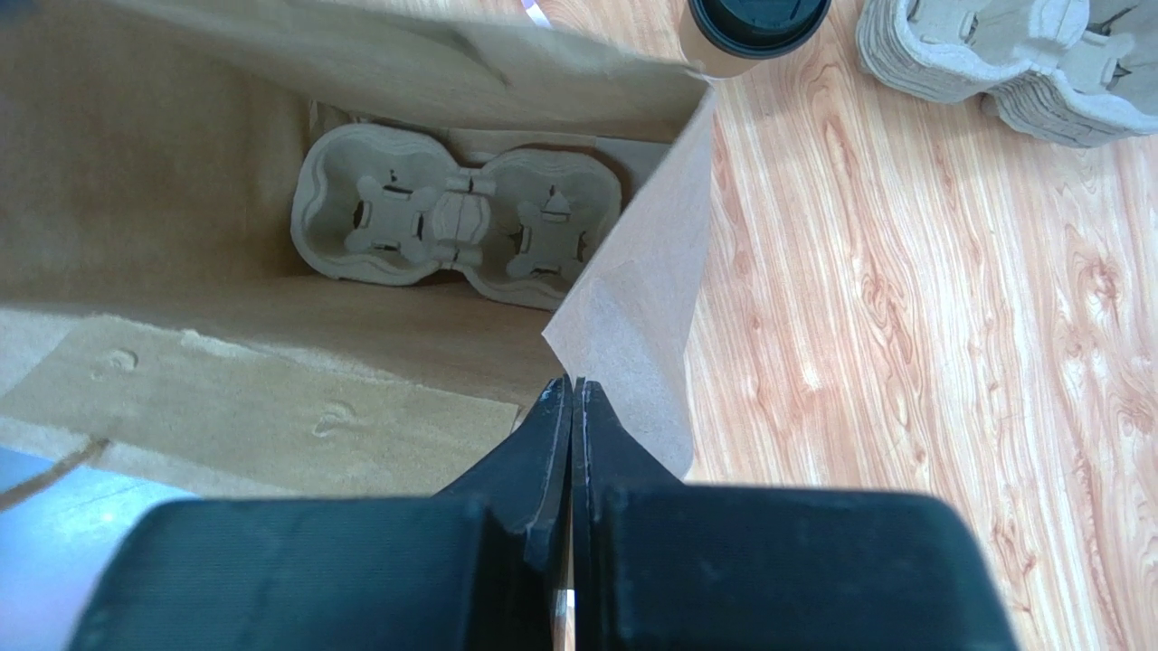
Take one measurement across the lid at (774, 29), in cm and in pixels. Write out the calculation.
True size ≈ 7.0 cm
Edge pixels: (701, 29), (815, 29)
Size in pixels = 815 − 701 = 114 px
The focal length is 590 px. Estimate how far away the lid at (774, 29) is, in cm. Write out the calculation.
Depth = focal length × true size ÷ size in pixels = 590 × 7.0 ÷ 114 = 36.2 cm
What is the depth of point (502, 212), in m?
0.412
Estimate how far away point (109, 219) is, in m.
0.261
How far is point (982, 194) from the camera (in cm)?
47.1
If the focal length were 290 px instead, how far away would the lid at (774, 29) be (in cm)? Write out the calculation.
Depth = focal length × true size ÷ size in pixels = 290 × 7.0 ÷ 114 = 17.8 cm
